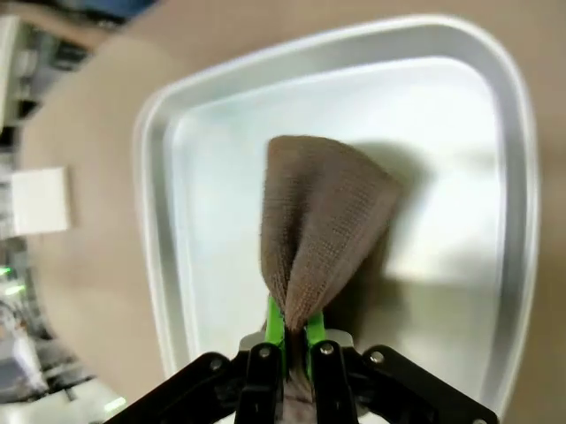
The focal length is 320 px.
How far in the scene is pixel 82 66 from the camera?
0.39m

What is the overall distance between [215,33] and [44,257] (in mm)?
675

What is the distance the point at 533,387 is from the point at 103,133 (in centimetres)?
49.8

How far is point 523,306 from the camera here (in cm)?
13.0

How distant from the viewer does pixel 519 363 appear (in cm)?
14.4

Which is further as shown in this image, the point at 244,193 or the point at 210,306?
the point at 210,306

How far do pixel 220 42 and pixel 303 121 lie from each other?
0.359ft

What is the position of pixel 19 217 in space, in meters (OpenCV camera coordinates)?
(-0.454, -0.001, 0.421)

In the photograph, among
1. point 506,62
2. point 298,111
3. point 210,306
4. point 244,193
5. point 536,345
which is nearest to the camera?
point 506,62

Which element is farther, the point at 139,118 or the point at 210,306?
the point at 139,118

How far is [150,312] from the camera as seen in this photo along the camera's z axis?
1.137 feet

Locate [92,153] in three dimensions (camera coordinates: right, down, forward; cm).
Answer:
(-26.4, -9.0, 38.6)

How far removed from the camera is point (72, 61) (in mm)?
1803

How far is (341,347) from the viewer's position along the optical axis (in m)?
0.10

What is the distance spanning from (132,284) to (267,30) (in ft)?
1.05

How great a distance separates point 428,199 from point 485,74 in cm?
7.8

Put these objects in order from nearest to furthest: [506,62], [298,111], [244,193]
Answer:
1. [506,62]
2. [298,111]
3. [244,193]

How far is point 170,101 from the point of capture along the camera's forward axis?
250mm

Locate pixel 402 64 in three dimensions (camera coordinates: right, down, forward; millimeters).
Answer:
(69, -89, 163)

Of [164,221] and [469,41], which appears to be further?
[164,221]

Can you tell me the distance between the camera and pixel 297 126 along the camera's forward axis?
21.0 cm

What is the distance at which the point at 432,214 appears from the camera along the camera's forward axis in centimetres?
17.0

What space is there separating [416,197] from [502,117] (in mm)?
68
